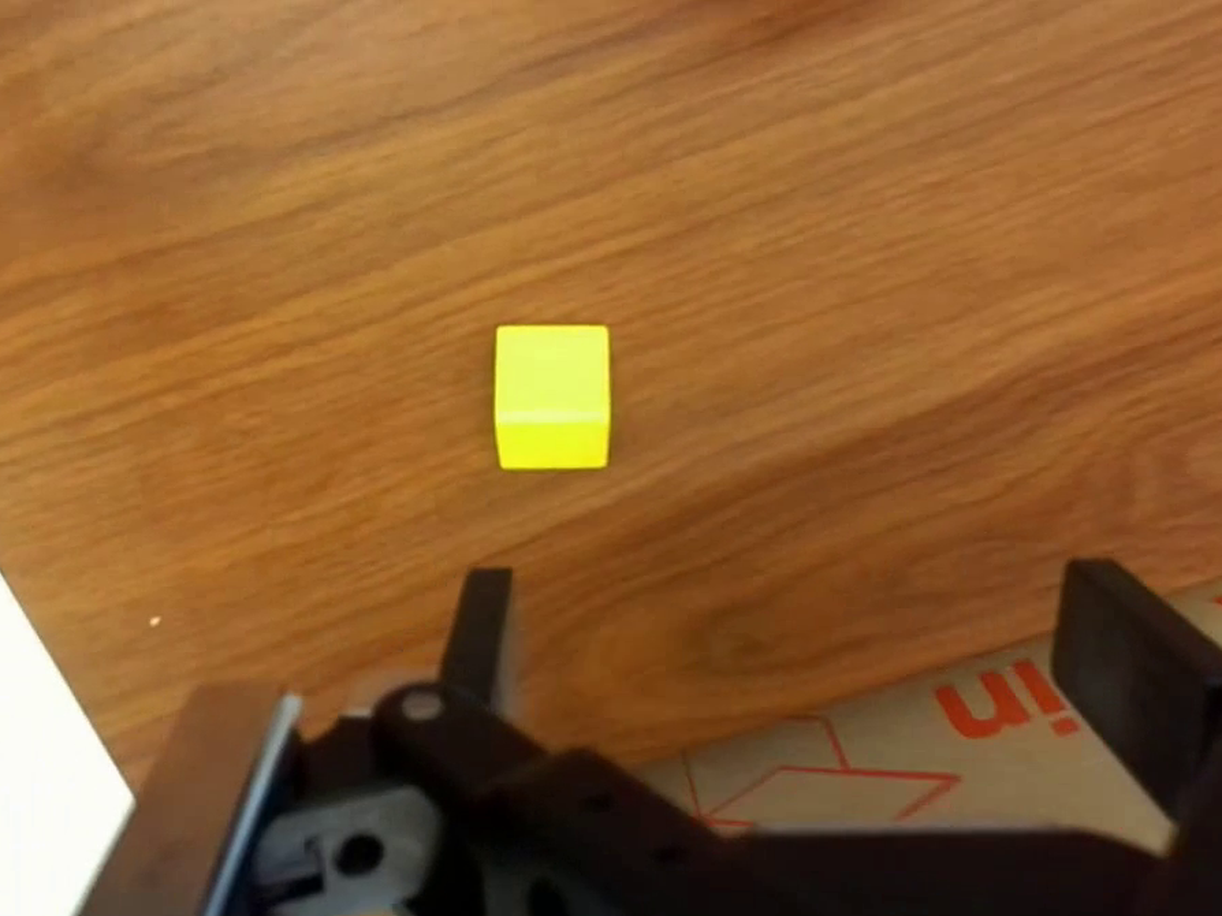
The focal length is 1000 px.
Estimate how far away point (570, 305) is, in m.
0.26
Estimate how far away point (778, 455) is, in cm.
27.8
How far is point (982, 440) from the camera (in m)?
0.28
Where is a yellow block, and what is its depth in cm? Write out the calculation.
Location: (551, 356)
Opposite edges: (552, 326), (552, 468)
Apparent size = 468 − 326 = 142 px
True size ≈ 3.7 cm
Depth = focal length × true size / apparent size = 1000 × 3.7 / 142 = 26.1 cm
